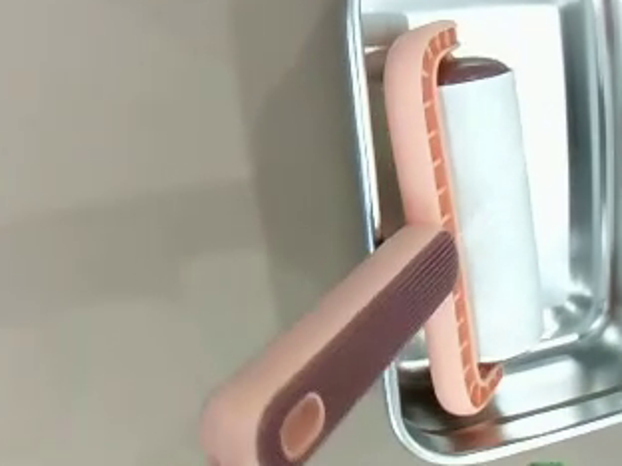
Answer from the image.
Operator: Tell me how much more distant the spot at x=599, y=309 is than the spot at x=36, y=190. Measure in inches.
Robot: around 1.9 inches
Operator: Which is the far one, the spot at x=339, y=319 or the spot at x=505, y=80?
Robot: the spot at x=505, y=80
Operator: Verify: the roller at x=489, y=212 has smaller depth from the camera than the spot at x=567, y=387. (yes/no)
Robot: yes
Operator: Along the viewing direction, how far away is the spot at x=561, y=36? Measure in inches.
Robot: around 10.6 inches
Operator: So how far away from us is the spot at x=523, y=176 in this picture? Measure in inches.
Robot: around 9.2 inches
